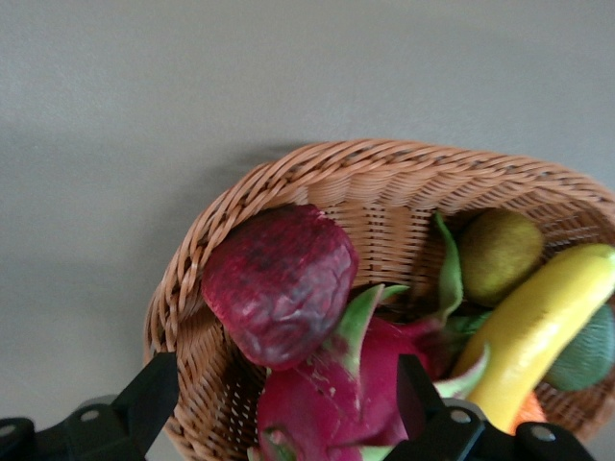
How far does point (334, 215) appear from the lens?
251mm

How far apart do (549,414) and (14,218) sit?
391 mm

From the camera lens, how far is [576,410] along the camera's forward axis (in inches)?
10.69

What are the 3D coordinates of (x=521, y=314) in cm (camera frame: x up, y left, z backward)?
(-4.8, -12.6, -22.1)

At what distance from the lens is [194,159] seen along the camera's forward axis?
0.237 m

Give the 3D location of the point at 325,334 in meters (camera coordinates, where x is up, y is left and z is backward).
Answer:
(-0.048, -0.007, -0.180)

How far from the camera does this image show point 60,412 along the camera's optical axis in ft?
0.832

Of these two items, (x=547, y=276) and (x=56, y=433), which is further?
(x=547, y=276)

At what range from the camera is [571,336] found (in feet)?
0.726

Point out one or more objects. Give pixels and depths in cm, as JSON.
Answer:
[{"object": "apple", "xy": [278, 284], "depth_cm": 16.5}, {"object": "basket", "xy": [384, 182], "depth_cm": 22.2}, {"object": "dragon fruit", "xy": [336, 394], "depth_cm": 18.1}]

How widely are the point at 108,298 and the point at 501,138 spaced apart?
0.989 ft

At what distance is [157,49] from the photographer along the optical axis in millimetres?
219

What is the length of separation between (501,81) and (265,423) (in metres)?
0.276

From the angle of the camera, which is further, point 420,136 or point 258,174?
point 420,136

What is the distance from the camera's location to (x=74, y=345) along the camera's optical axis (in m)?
0.247

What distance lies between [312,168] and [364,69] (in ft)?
0.329

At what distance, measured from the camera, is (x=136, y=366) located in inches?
10.18
